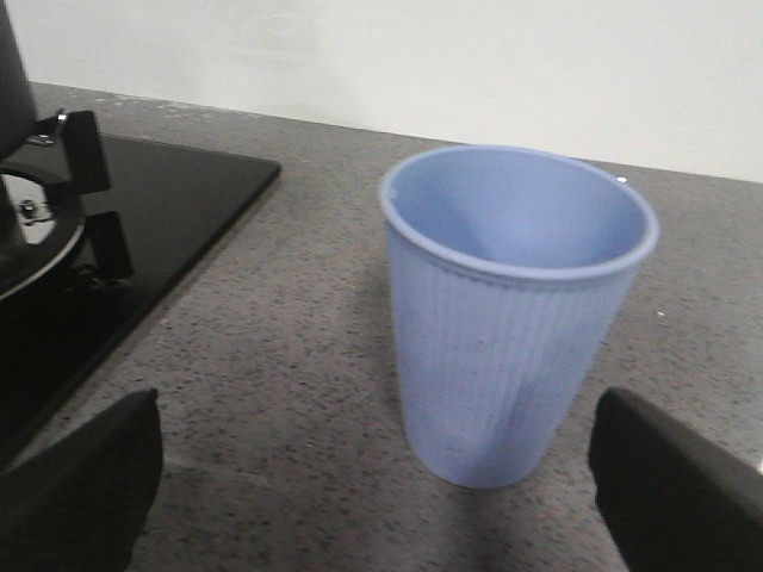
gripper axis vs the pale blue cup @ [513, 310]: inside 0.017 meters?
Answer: no
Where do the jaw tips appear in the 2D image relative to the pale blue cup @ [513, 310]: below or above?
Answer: below
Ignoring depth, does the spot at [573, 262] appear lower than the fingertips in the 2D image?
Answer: no
